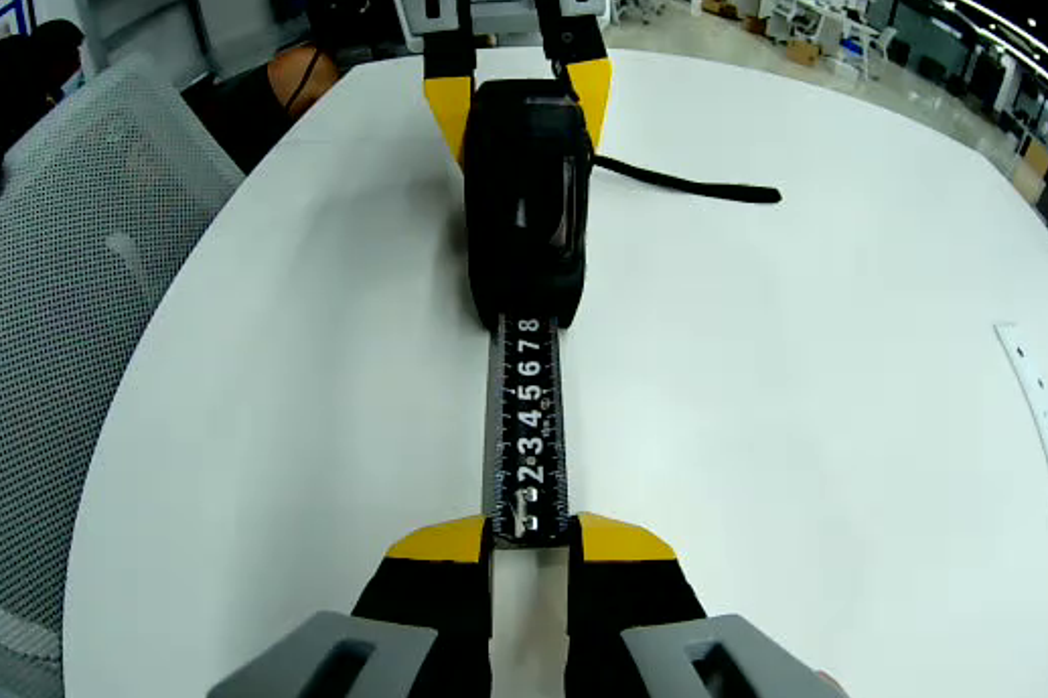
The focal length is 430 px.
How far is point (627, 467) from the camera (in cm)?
14.5
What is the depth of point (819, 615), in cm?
9.9
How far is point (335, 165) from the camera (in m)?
0.281
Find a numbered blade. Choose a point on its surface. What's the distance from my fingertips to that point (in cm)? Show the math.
Where the fingertips would meet: at (546, 502), depth: about 12.5 cm
Numbered blade: at (530, 483), depth: about 12.4 cm
Ahead = object depth - fingertip depth = 12.4 - 12.5 = -0.1 cm
Right of the fingertips: about -0.5 cm
Down from the fingertips: about -0.7 cm
Total distance = sqrt(ahead^2 + right^2 + down^2) = sqrt((-0.1)^2 + (-0.5)^2 + (-0.7)^2) = 0.9 cm
